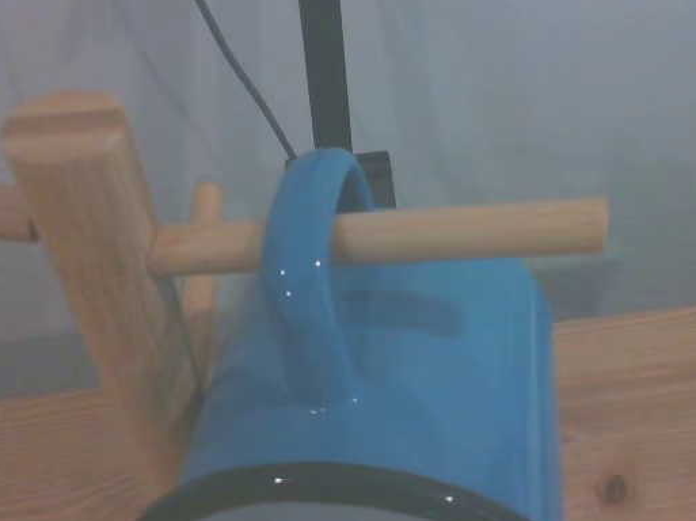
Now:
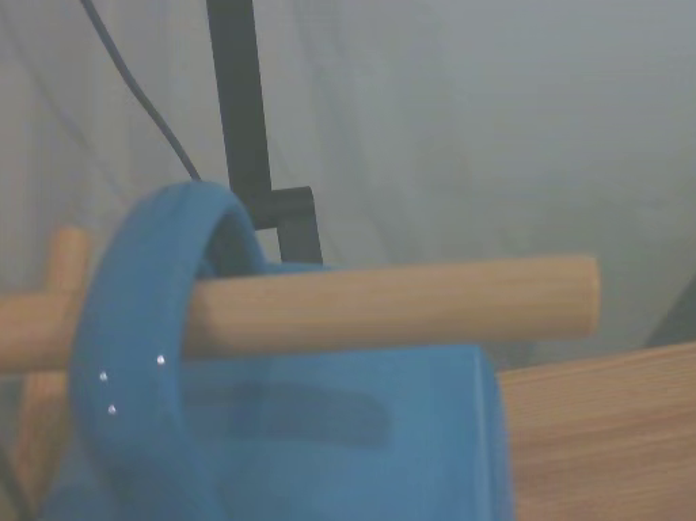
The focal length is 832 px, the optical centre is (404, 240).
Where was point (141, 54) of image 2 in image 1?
[236, 28]
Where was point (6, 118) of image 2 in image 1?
[116, 87]
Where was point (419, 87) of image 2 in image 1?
[491, 55]
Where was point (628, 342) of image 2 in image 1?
[694, 302]
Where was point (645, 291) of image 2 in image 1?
out of view
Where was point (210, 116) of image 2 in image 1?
[297, 84]
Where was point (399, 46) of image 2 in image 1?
[472, 17]
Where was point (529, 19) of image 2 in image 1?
out of view
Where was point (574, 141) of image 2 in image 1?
[641, 106]
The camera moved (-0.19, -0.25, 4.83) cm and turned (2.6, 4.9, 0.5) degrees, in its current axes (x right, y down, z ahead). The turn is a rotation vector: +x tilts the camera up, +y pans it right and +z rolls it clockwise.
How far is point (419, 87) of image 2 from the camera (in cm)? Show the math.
Match in image 1: (491, 55)
Lens distortion: small
With the camera's turn undone = (491, 55) rotated by (-2.6, -4.9, -0.5) degrees = (418, 95)
Shift in y = 95 − 87 = 8 px, too small to triangulate
Depth ≈ 67.9 cm
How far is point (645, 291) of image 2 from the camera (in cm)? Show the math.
Match in image 1: out of view, so can't triangulate
Depth ≈ 94.2 cm
